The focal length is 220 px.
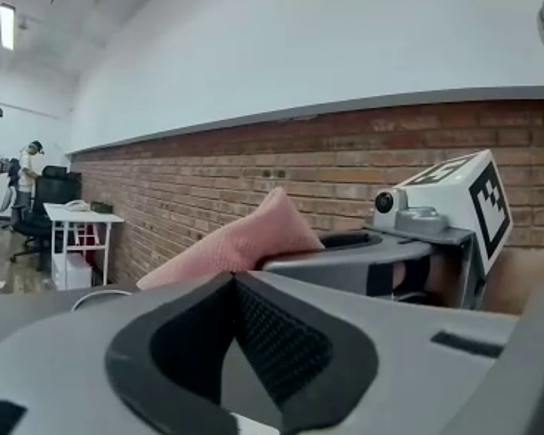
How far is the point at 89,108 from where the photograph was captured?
2221 millimetres

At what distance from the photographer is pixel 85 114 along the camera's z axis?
7.630 ft

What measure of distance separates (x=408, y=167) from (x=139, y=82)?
1.940 metres

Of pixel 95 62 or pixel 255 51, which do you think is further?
pixel 95 62

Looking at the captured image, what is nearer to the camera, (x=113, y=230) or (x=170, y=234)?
(x=170, y=234)

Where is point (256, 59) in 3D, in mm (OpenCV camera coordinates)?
(-45, -677, 815)

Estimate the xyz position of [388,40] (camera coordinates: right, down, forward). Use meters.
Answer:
(0.407, -0.535, 0.558)

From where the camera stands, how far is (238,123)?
954 mm

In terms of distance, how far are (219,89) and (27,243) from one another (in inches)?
135.15

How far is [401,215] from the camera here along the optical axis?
163 millimetres

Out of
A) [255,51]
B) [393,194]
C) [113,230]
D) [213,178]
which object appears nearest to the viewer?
[393,194]

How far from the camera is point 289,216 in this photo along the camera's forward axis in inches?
5.26

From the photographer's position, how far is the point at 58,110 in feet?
8.831

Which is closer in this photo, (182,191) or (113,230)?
(182,191)

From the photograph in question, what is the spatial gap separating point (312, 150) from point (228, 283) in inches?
32.91

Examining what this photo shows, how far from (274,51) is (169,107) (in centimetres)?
76.9

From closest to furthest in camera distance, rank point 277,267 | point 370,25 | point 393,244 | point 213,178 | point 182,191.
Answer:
point 277,267 < point 393,244 < point 370,25 < point 213,178 < point 182,191

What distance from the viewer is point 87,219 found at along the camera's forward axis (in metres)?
1.495

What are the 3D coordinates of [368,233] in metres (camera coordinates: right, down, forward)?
(0.079, 0.014, 0.186)

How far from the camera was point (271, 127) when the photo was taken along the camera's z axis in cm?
95.2

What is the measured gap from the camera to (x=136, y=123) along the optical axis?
1394 millimetres

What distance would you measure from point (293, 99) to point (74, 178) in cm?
335.4

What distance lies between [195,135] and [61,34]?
11.184ft
